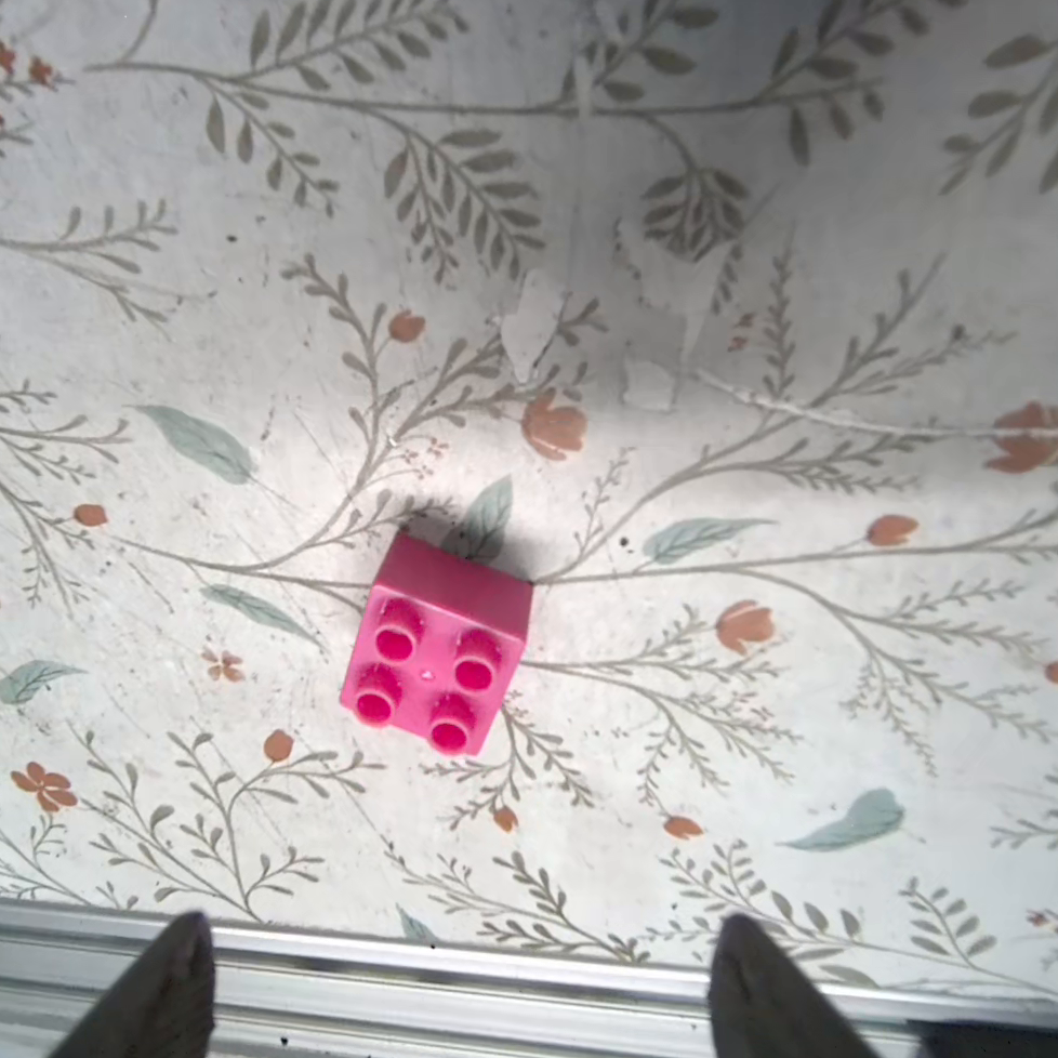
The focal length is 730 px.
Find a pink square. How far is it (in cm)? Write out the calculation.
Position in the image: (448, 611)
Edges: (402, 728), (471, 562)
Size in pixels = sqrt((471 - 402)^2 + (728 - 562)^2) = 180 px
Physical size ≈ 3.6 cm
Depth = focal length * physical size / size in pixels = 730 * 3.6 / 180 = 14.6 cm
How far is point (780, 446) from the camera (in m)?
0.134
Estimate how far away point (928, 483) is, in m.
0.132
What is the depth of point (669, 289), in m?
0.125
